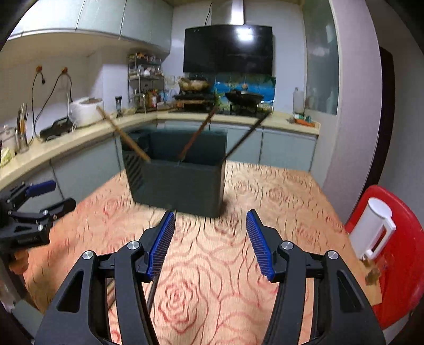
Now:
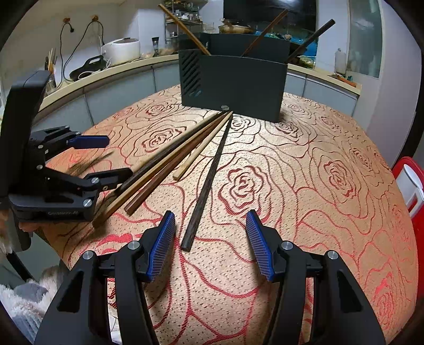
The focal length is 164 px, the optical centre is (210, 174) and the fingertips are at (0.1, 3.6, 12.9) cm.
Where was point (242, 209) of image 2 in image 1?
[175, 318]
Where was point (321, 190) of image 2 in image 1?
[245, 293]
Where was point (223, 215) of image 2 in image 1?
[162, 321]
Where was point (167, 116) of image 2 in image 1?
[119, 218]
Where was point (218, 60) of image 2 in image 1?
[156, 167]
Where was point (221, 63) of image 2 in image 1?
[159, 170]
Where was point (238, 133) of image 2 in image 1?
[177, 242]
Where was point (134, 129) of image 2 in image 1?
[94, 234]
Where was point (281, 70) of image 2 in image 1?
[213, 176]
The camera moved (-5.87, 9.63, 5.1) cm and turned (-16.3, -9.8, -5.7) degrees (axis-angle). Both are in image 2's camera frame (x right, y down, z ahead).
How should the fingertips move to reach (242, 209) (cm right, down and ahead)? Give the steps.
In image 1: (175, 318)
Lens distortion: too large to triangulate
Depth by eye ≈ 14.1 cm
Right of the camera ≈ 2.9 cm
Down from the camera ≈ 3.1 cm
Offset = (right, down, depth) - fingertips = (2.9, 3.1, 14.1) - (0.1, 3.6, 12.9) = (2.8, -0.5, 1.2) cm
Between the fingers? maybe
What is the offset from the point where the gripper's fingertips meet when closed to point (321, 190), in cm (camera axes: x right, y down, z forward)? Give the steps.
In image 1: (245, 293)
Lens distortion: too large to triangulate
Depth by eye ≈ 15.5 cm
Right of the camera ≈ 12.6 cm
Down from the camera ≈ 1.8 cm
Offset = (right, down, depth) - fingertips = (12.6, 1.8, 15.5) - (0.1, 3.6, 12.9) = (12.5, -1.8, 2.6) cm
Between the fingers? no
